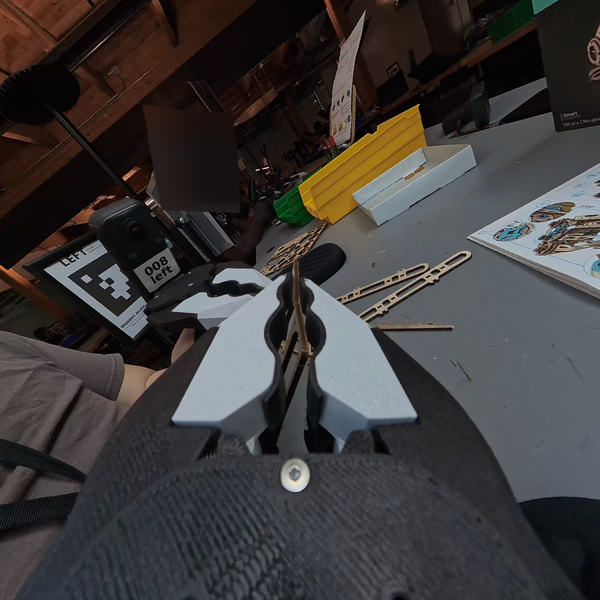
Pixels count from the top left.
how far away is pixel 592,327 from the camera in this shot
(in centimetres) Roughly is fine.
The range from the camera to pixel 592,327 is 15 cm.

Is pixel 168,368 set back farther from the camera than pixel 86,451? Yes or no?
No.

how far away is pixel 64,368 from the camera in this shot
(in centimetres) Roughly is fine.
The camera's distance to pixel 64,368 comes out to 32 cm.

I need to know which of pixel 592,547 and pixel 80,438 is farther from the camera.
Of pixel 592,547 and pixel 80,438, the one with the larger depth is pixel 80,438.

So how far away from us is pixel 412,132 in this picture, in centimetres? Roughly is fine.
Relative to the camera, pixel 412,132 sits at a depth of 54 cm.

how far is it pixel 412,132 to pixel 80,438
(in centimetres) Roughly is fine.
The distance separating pixel 412,132 and pixel 80,438 is roughly 74 cm.

